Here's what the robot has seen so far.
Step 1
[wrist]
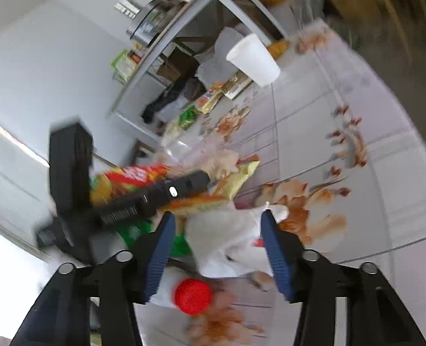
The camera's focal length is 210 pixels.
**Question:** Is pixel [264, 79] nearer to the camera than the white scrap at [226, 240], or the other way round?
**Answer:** the white scrap at [226, 240]

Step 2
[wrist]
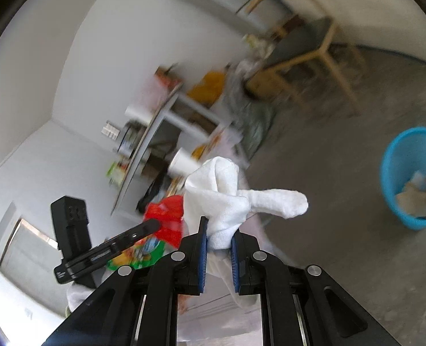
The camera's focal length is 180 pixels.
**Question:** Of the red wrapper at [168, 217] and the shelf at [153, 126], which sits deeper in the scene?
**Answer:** the shelf

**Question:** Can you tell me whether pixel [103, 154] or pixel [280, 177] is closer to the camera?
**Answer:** pixel [280, 177]

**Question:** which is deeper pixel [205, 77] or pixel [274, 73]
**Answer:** pixel [205, 77]

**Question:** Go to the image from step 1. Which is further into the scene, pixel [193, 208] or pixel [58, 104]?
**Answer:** pixel [58, 104]

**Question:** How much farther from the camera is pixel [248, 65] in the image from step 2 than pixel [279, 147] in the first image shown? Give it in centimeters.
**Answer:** 102.1 cm

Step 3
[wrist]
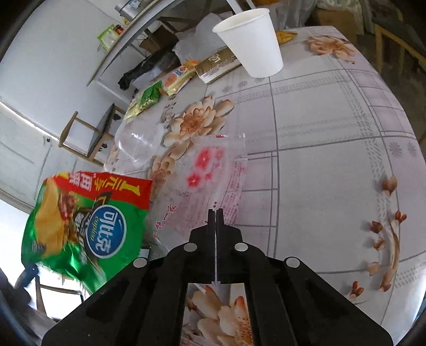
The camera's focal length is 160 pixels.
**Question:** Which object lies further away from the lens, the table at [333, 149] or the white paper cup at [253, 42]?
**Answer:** the white paper cup

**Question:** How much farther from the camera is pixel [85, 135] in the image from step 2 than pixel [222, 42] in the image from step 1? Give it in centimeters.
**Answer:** 108.1 cm

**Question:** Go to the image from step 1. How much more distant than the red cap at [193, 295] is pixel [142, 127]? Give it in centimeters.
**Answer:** 133.7 cm

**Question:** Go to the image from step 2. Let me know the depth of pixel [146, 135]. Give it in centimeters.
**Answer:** 104.3 cm

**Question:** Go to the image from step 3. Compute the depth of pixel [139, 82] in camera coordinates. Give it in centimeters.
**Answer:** 101.3 cm

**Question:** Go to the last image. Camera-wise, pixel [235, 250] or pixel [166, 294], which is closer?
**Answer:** pixel [166, 294]

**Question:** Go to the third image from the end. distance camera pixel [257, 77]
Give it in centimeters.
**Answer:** 35.6 cm

